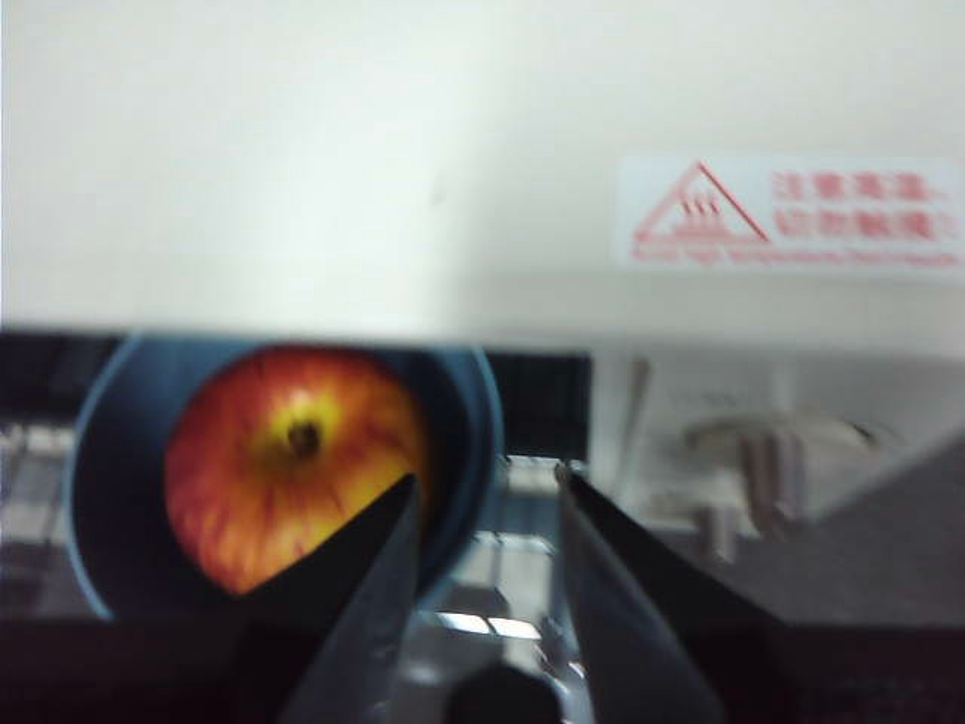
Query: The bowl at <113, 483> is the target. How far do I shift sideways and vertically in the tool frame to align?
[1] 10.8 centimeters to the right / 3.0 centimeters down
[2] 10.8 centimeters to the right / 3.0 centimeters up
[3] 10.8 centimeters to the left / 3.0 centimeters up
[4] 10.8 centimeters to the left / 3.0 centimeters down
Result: 4
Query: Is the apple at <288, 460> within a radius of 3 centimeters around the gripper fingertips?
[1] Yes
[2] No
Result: 2
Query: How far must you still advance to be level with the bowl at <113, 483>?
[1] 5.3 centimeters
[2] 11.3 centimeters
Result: 1
